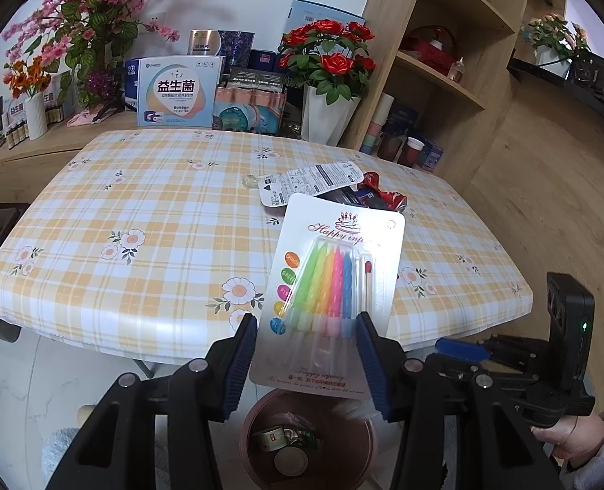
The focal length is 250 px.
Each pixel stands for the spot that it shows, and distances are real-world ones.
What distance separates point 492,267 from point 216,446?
0.841 m

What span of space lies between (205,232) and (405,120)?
99.1cm

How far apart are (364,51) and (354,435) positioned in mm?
1039

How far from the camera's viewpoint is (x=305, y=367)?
0.113 meters

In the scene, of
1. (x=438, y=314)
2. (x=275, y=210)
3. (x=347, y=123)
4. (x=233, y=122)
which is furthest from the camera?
(x=347, y=123)

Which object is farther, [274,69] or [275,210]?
[274,69]

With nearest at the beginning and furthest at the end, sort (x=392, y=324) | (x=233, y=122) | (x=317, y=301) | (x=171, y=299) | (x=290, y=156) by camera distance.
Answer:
(x=317, y=301)
(x=171, y=299)
(x=392, y=324)
(x=290, y=156)
(x=233, y=122)

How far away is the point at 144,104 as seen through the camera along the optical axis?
590 mm

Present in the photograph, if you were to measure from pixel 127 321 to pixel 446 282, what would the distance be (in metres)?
0.483

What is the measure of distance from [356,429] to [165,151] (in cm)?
74.5

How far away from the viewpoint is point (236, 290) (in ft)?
0.933

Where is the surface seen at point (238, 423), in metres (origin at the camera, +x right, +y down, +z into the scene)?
(-0.173, 0.481, 0.539)

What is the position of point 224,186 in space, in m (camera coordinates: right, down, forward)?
(-0.139, -0.106, 0.428)

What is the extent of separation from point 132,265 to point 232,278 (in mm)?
135

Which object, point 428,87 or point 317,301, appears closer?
point 317,301

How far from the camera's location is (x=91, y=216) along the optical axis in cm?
29.5

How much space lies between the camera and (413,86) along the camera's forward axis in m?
0.868

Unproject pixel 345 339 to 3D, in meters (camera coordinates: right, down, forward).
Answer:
(0.022, 0.047, 0.118)

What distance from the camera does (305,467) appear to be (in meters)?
0.463

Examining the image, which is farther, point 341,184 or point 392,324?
point 341,184

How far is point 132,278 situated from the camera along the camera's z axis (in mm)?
251

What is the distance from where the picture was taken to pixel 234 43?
1.964 ft

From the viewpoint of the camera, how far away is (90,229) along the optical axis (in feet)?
0.914
